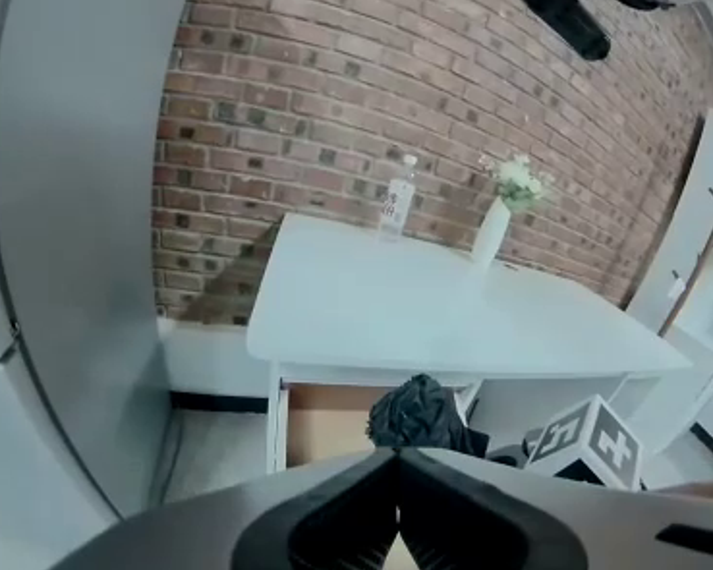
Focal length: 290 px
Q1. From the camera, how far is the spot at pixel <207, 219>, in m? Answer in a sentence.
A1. From the viewpoint of this photo, the spot at pixel <207, 219> is 0.76 m away.

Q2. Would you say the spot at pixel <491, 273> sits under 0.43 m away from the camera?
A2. No

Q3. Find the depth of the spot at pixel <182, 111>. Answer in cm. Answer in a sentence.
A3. The distance between the lens and the spot at pixel <182, 111> is 63 cm.

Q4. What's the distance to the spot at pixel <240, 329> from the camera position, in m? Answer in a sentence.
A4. In this image, the depth of the spot at pixel <240, 329> is roughly 0.92 m.

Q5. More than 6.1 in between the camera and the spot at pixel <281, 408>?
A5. Yes

